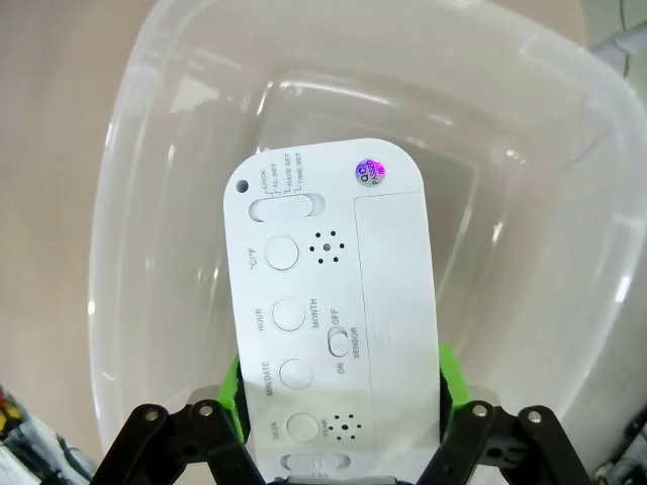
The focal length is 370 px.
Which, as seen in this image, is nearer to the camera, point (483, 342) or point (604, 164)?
point (604, 164)

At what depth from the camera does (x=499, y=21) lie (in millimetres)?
91

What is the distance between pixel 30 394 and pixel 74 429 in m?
0.091

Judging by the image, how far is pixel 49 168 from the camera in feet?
0.850

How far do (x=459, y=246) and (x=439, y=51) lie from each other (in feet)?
0.371

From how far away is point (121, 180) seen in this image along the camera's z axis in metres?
0.141

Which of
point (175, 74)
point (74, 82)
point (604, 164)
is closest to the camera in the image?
point (175, 74)

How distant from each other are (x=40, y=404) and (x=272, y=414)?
460 millimetres

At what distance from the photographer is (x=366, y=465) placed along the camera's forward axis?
0.112m

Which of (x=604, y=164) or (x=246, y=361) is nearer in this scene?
(x=246, y=361)

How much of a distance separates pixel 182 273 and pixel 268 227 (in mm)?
165

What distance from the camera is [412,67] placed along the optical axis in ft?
0.570

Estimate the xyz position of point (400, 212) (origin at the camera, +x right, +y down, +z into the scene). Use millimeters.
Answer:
(23, -11, 107)

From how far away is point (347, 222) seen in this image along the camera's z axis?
0.355ft

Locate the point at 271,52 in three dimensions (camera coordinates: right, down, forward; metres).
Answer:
(-0.029, -0.109, 0.180)

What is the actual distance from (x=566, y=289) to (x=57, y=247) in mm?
411

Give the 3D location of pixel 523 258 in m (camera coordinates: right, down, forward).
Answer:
(0.122, 0.005, 0.203)

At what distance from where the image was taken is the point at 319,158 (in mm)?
107

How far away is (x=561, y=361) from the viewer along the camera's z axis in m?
0.210

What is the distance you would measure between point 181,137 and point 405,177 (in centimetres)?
15.4

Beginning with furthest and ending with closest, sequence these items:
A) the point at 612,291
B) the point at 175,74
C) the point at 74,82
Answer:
the point at 74,82 > the point at 612,291 > the point at 175,74

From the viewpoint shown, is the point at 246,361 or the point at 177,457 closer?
the point at 177,457

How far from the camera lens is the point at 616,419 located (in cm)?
21.0
